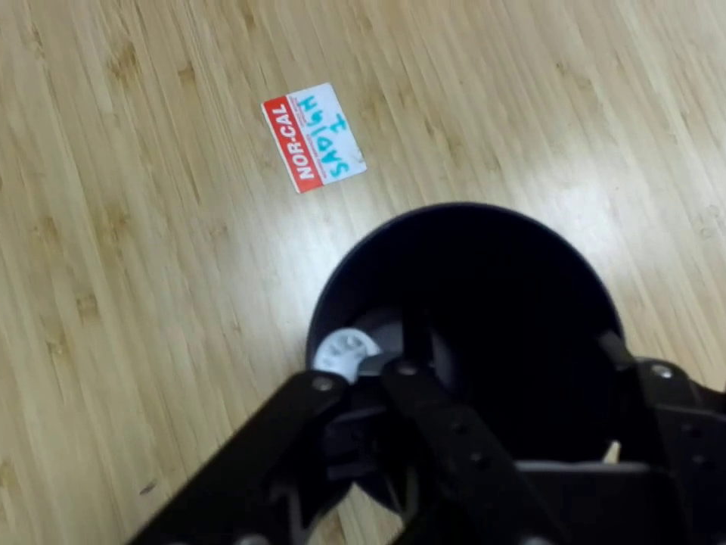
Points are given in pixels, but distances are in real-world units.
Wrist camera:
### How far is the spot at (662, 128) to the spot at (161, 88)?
26.6 centimetres

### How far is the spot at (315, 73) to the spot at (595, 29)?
16.2 centimetres

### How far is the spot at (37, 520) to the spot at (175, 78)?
20.4 centimetres

